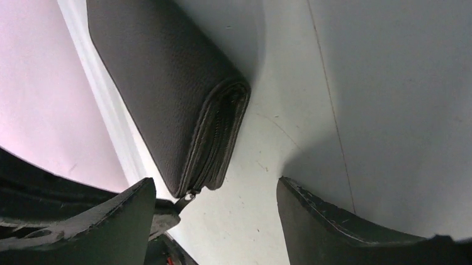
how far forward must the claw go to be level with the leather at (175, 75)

4.5 cm

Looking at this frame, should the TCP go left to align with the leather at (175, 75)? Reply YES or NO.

YES

